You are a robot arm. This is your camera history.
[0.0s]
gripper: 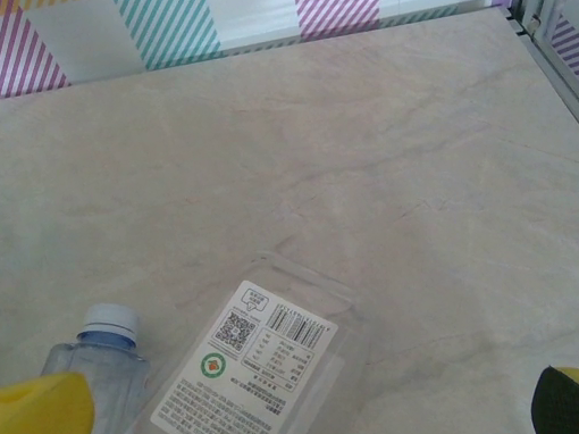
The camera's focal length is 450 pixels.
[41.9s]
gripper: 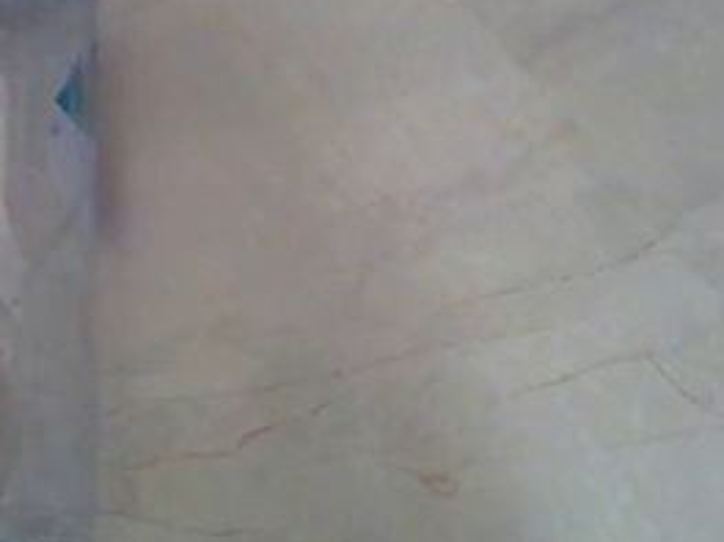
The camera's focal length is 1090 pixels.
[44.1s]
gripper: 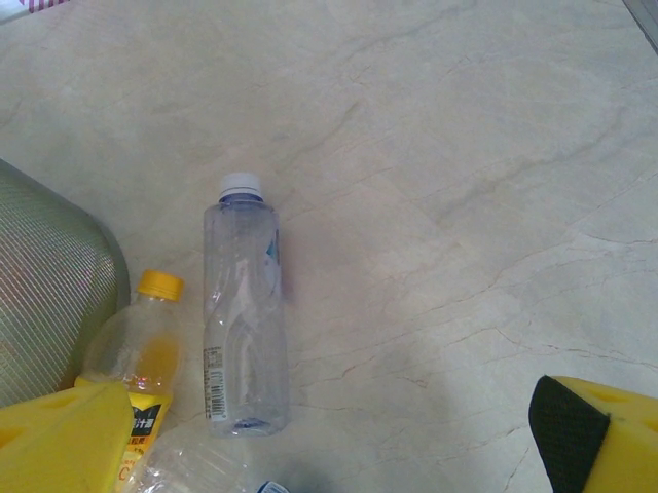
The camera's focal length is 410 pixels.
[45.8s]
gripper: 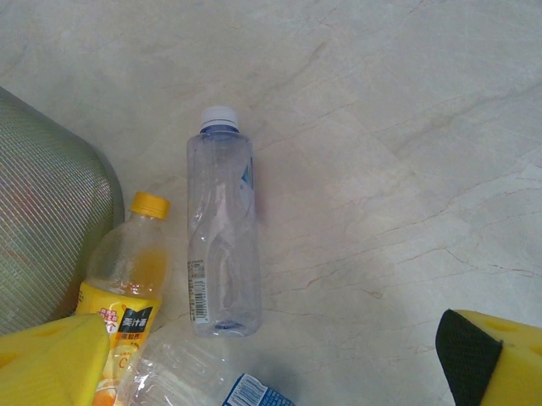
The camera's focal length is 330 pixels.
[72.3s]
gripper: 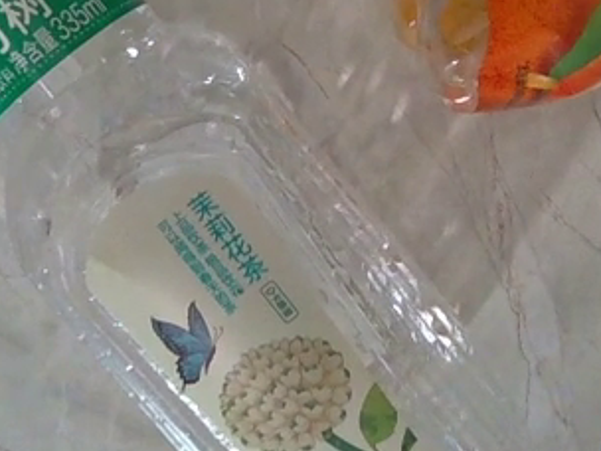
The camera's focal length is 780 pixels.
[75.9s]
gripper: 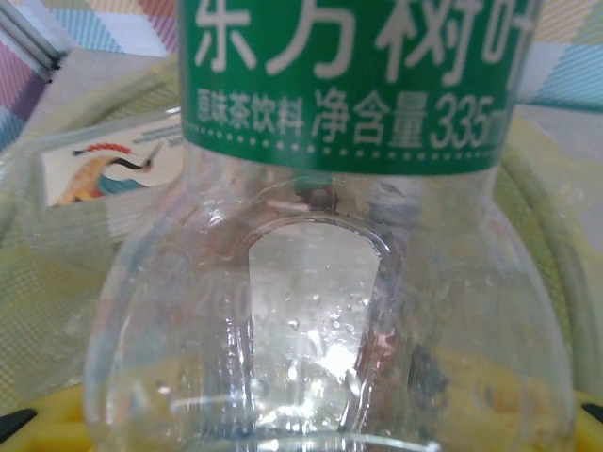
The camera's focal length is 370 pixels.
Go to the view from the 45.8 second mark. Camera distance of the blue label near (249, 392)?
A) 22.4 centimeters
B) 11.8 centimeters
A)
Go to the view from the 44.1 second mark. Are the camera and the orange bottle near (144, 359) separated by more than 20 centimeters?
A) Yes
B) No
A)
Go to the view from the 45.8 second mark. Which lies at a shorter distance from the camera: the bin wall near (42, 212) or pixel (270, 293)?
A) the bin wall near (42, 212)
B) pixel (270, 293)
A)
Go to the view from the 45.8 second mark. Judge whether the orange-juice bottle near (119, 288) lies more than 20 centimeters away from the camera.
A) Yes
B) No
A)
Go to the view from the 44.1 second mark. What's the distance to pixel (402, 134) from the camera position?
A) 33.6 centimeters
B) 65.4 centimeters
A)
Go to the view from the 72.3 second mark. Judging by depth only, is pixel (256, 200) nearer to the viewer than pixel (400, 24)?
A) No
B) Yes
B)
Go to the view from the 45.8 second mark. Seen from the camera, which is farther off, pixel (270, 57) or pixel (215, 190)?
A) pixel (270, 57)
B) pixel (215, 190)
A)
